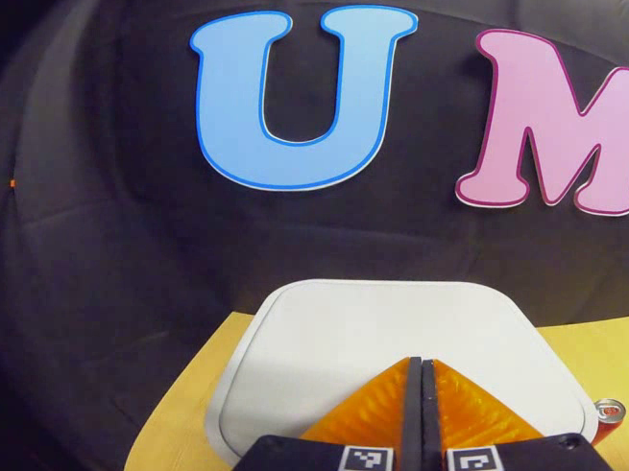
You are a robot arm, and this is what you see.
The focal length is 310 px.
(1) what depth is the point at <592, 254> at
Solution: 39 cm.
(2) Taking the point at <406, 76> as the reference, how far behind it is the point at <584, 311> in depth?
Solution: 12 cm.
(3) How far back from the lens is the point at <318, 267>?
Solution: 53 cm.
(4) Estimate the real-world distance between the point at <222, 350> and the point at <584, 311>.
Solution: 79 cm.
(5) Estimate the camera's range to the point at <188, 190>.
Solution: 49 cm.
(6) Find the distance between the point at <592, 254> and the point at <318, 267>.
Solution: 52 cm.
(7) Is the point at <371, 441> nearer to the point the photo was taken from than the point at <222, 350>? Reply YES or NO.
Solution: YES.
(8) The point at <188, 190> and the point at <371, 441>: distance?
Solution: 50 cm.
